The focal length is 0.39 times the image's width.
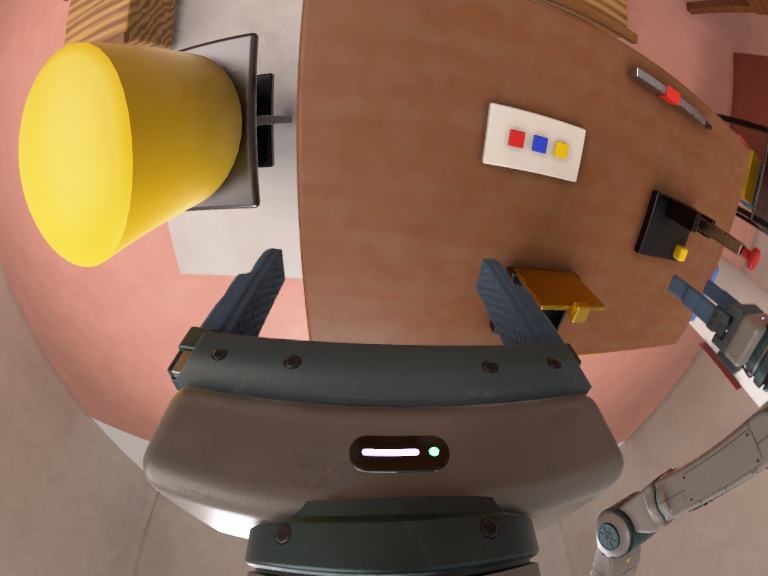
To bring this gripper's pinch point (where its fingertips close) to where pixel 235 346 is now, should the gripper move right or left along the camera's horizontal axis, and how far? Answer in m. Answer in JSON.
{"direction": "left", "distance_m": 0.039}

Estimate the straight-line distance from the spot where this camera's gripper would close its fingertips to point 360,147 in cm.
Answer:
23.4

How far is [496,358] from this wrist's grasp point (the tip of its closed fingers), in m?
0.10

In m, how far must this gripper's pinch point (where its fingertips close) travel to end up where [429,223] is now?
0.24

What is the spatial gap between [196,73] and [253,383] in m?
0.59

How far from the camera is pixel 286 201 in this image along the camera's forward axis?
1.14 meters

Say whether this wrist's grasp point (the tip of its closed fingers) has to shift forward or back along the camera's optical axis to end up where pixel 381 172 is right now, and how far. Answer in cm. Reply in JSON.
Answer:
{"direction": "forward", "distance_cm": 18.6}

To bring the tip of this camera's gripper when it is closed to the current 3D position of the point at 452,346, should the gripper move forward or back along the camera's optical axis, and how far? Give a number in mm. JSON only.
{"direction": "back", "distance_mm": 85}

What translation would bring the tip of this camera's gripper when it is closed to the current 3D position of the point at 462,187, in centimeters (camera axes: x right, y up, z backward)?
(10.2, 11.9, -19.7)

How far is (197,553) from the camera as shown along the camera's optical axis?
2.75 m

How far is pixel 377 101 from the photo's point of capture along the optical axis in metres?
0.30

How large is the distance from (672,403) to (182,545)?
7366mm

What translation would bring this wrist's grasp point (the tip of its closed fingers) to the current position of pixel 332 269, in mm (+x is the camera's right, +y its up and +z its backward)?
(-73, 16, -257)

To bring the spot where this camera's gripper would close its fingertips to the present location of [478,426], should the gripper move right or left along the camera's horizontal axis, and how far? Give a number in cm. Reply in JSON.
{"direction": "right", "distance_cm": 2.1}

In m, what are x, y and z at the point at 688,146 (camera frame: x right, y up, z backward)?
(0.556, 0.258, -0.291)

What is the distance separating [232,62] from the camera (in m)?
0.47

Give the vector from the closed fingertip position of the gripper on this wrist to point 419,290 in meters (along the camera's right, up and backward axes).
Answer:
(0.054, -0.015, -0.278)

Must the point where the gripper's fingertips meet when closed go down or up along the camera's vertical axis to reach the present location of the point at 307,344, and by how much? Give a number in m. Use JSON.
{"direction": "down", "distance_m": 0.026}

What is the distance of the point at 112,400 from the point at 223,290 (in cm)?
246.6

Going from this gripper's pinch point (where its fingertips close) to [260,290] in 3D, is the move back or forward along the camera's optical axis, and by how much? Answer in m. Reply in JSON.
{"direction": "back", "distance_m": 0.040}
